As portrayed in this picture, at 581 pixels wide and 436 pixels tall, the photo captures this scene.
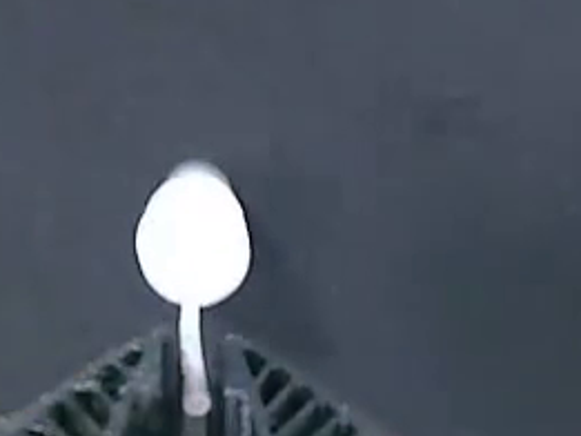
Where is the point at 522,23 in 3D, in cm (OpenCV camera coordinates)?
(6.2, -5.2, 27.1)

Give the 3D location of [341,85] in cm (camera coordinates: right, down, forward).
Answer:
(1.3, -3.4, 26.1)

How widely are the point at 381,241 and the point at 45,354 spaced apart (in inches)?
3.35

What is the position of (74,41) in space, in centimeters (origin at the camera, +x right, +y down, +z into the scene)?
(-5.6, -4.6, 25.8)

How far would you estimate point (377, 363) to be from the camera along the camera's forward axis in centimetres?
24.2

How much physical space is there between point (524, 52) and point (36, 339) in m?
0.145

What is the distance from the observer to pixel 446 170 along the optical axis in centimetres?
25.7

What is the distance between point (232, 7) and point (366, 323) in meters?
0.090

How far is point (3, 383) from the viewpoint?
232 mm

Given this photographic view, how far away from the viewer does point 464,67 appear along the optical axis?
0.266 m

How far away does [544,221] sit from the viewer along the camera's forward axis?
0.840 feet

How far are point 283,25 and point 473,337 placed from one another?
93 millimetres

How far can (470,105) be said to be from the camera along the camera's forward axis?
26.3 cm

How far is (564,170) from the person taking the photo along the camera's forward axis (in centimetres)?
26.1

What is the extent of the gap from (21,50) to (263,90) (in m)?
0.063

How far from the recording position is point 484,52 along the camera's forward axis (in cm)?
26.8

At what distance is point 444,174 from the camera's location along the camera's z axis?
0.257 meters
